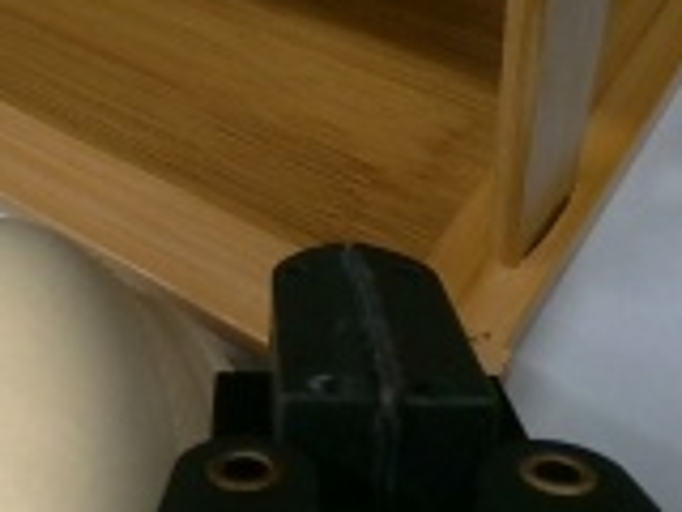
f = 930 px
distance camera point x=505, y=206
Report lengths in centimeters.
About 15.4cm.
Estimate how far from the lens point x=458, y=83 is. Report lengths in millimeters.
About 194mm.
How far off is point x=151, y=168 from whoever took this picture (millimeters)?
About 189mm.
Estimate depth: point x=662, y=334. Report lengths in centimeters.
About 16.6cm.
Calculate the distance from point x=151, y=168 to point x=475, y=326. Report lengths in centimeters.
About 7.5cm.
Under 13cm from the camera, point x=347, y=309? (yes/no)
Yes.
